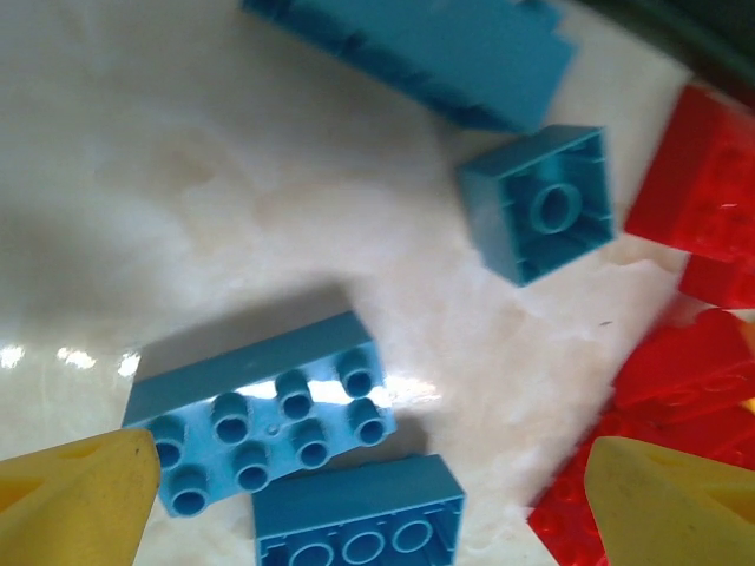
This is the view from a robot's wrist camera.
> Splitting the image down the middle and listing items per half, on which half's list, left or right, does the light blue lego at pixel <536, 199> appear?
Right
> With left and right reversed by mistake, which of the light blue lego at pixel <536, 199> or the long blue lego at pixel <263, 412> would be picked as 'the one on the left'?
The light blue lego
